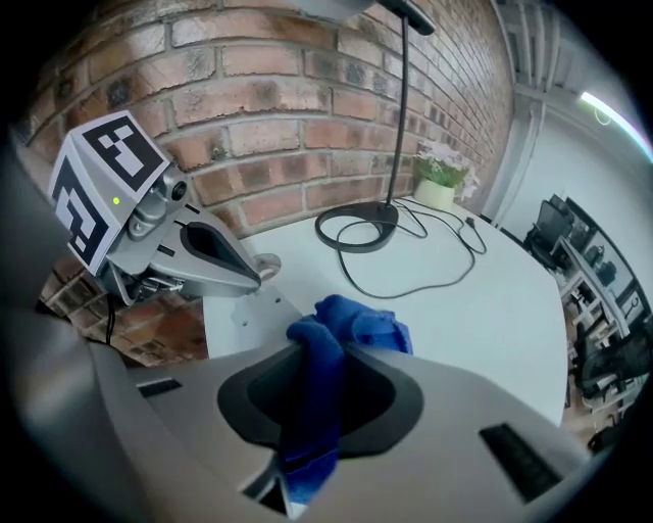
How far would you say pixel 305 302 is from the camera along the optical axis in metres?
0.18

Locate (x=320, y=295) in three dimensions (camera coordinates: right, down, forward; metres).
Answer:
(-0.004, 0.044, 0.186)

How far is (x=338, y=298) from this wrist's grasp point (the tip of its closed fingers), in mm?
31

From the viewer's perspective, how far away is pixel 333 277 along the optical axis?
0.680ft

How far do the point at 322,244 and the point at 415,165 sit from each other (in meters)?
0.42

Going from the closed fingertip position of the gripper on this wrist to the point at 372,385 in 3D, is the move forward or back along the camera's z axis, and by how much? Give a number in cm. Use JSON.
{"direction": "back", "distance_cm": 4.3}

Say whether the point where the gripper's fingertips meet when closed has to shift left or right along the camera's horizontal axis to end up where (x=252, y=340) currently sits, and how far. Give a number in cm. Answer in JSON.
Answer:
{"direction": "left", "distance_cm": 6.8}

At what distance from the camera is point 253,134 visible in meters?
0.18

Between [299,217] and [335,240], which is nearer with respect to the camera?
[335,240]

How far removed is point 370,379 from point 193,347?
0.56m

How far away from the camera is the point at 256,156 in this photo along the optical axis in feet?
0.66

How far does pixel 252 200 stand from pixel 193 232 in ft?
0.47

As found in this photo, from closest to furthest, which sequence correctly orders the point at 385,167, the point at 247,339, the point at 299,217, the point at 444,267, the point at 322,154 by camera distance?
the point at 247,339 → the point at 444,267 → the point at 322,154 → the point at 299,217 → the point at 385,167

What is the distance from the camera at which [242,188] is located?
0.718 ft

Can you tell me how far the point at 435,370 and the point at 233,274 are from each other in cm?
16.1

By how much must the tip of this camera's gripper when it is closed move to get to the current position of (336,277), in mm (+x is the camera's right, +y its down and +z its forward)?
(23, -30, 101)

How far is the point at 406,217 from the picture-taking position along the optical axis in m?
0.35

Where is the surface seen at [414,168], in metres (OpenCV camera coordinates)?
(0.290, -0.297, 0.407)

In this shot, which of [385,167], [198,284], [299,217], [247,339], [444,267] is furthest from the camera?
[385,167]

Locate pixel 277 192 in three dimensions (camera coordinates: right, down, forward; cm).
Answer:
(-8.6, -12.2, 25.7)

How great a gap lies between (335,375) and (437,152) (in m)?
0.53

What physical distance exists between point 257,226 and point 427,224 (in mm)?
387

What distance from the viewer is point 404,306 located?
174 mm

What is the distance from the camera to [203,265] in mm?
108

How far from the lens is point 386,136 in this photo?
0.29 m

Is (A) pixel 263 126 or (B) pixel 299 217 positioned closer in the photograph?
(A) pixel 263 126

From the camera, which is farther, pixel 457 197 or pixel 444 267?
pixel 457 197
